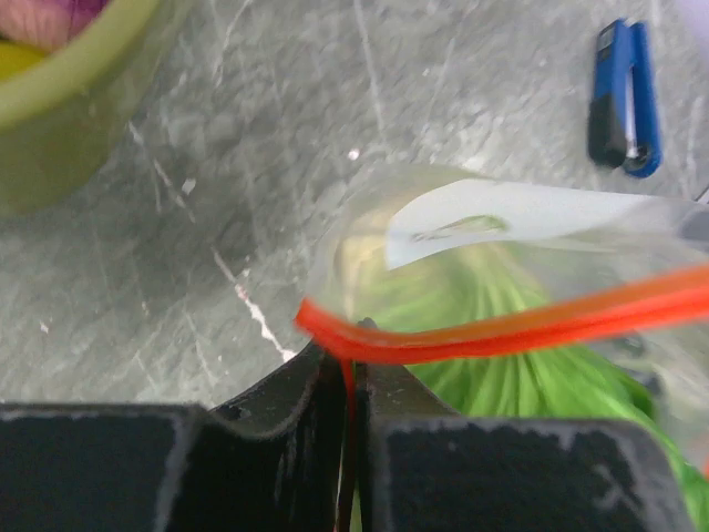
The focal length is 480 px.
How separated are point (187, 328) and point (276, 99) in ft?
0.510

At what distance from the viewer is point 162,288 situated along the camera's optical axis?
0.270 m

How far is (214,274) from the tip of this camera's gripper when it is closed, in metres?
0.157

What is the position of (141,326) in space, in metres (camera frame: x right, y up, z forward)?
(-0.116, -0.033, 0.263)

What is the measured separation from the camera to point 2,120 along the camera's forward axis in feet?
0.342

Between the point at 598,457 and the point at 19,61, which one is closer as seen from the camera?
the point at 598,457

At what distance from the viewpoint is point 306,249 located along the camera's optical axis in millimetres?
309

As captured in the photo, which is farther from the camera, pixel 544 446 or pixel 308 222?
pixel 308 222

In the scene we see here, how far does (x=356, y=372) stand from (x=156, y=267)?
0.204 metres

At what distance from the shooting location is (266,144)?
30.6 centimetres

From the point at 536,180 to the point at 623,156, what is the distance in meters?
0.092

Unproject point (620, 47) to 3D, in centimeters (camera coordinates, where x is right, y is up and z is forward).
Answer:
(25.2, 20.7, 44.0)

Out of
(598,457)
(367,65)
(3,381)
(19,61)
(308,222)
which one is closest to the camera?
(598,457)

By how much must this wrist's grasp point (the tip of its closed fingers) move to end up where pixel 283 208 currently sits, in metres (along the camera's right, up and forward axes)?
(-0.044, 0.055, 0.157)

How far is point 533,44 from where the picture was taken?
0.425 metres

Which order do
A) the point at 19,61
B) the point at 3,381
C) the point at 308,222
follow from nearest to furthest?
the point at 19,61
the point at 3,381
the point at 308,222

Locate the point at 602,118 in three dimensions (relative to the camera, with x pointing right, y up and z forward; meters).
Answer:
(0.229, 0.137, 0.432)

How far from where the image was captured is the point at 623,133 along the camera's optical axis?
0.422 metres

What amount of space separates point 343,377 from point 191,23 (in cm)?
27.4

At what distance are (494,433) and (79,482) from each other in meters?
0.028

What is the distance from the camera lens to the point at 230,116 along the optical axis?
29.9cm

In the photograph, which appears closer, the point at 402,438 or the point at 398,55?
the point at 402,438

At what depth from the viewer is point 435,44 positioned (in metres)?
0.376

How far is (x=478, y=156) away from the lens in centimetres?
38.0

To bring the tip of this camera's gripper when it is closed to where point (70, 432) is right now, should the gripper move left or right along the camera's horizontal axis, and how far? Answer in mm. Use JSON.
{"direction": "left", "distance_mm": 19}

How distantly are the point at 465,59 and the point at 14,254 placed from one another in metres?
0.341

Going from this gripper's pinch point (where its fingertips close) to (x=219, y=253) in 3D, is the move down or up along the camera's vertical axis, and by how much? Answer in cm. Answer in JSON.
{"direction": "up", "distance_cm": 2.6}
